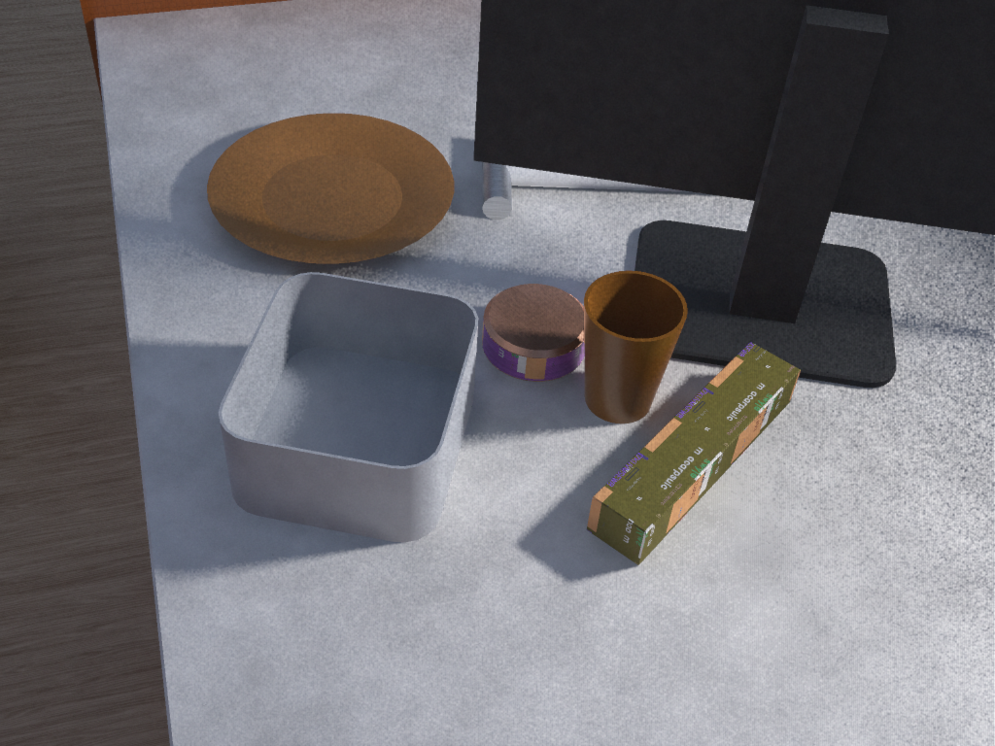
Find the depth of the box seen at (691, 453). [inches] Leave out the unit. Answer: 33.6
How far is point (505, 252) from me, looking through this camera (inches)? Leave out the unit. Answer: 41.6
Find the distance between the can seen at (533, 332) and the camera. [inches] Leave out the unit. Answer: 36.9
Which is the more distant of the monitor seen at (763, 137) and the plate seen at (330, 187)? Answer: plate
Estimate depth: point (848, 263). [inches] Leave out the unit. Answer: 41.5
